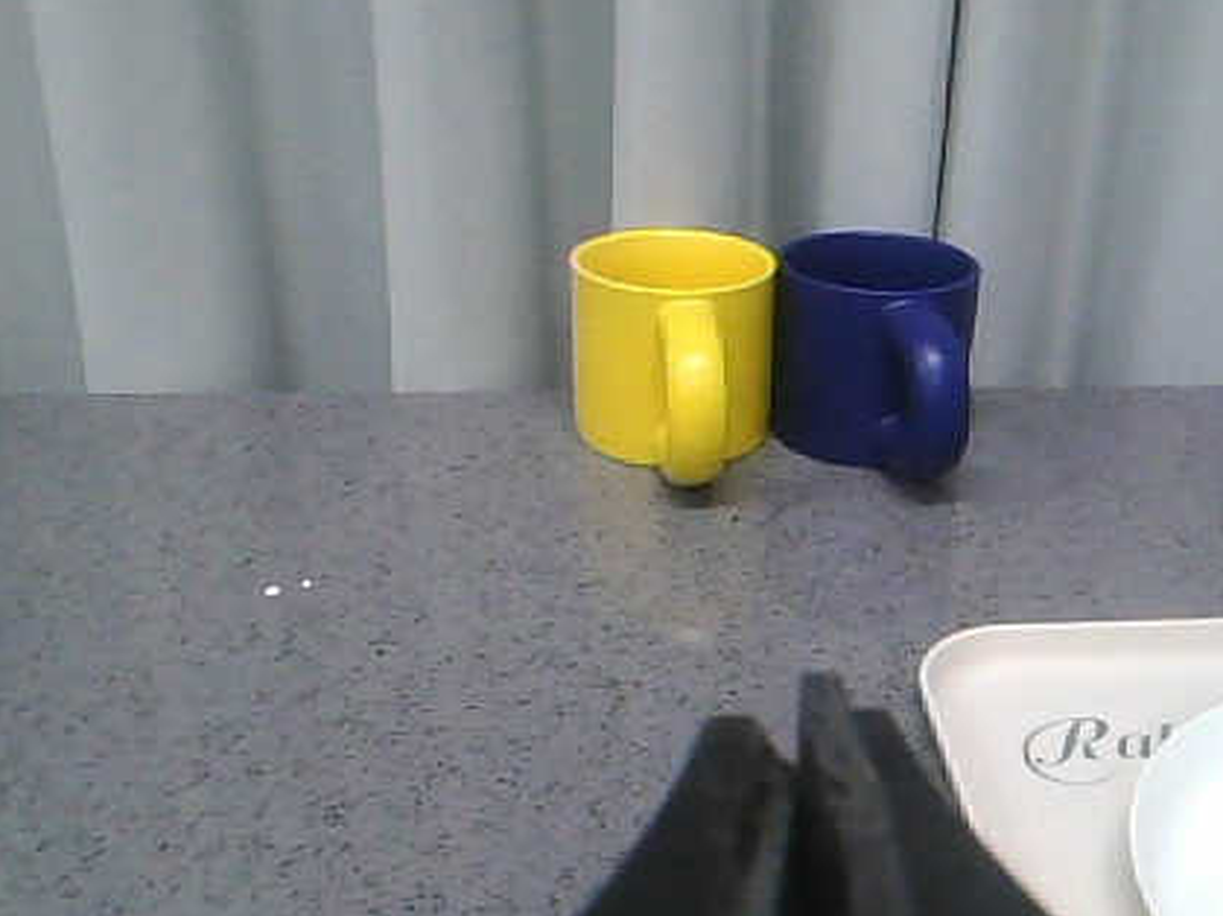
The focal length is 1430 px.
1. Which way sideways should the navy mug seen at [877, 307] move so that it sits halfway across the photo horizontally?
left
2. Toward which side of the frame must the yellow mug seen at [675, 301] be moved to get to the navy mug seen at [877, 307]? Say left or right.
right
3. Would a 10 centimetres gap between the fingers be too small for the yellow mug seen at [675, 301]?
No.
